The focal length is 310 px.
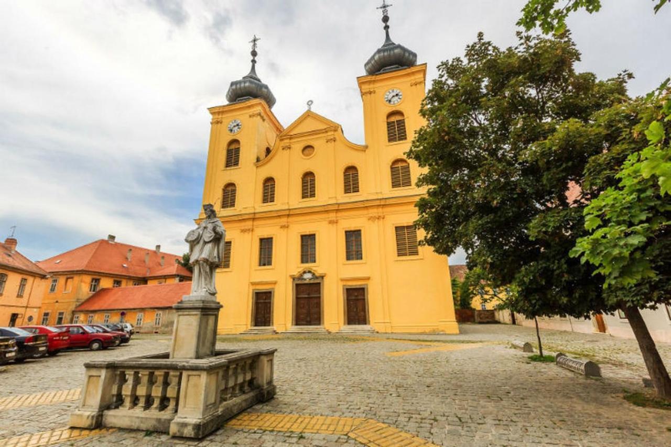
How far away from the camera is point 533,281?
216 inches

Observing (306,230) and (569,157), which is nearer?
(569,157)

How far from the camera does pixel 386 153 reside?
74.8 ft

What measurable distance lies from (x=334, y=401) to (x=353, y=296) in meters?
15.1

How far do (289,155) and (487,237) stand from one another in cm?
2055

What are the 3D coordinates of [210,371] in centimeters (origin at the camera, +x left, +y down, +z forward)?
(167, 199, 421)

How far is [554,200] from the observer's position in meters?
6.21

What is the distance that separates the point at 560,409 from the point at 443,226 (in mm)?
4347

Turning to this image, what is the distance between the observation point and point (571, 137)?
5164 millimetres

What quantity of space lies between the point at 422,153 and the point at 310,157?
56.5ft

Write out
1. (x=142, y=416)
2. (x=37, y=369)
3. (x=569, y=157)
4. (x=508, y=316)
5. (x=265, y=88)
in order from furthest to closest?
(x=508, y=316) → (x=265, y=88) → (x=37, y=369) → (x=569, y=157) → (x=142, y=416)

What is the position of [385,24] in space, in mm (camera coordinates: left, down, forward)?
(-4665, -18538, 29266)

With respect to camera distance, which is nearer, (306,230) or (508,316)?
(306,230)

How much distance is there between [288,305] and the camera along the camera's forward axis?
69.4ft

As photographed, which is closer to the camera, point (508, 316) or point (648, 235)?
point (648, 235)

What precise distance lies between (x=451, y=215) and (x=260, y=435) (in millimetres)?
6026

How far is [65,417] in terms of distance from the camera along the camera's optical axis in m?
4.93

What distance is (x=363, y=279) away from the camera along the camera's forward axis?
67.2 ft

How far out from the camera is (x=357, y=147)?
23609mm

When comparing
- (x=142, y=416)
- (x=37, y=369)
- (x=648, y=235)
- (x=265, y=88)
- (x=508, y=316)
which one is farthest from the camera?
(x=508, y=316)

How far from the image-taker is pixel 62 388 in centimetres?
717

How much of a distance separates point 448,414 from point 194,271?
17.0 feet

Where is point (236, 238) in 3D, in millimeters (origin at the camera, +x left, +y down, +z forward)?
(7433, 1157, 23500)
